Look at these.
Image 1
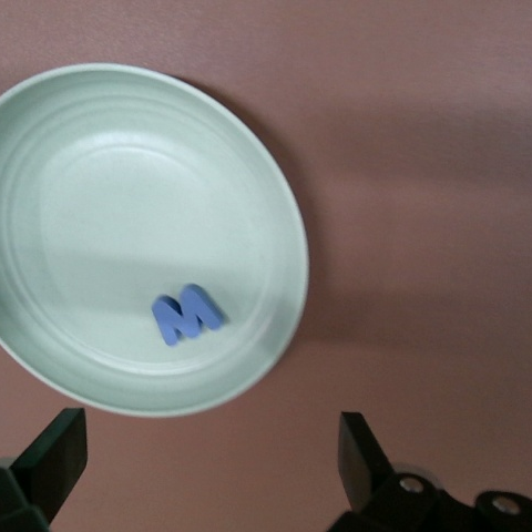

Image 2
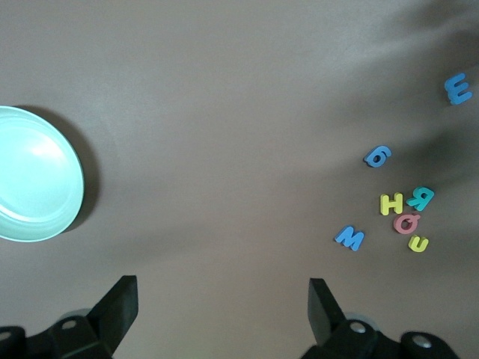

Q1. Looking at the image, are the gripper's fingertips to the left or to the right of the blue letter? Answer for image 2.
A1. left

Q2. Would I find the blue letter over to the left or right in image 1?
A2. left

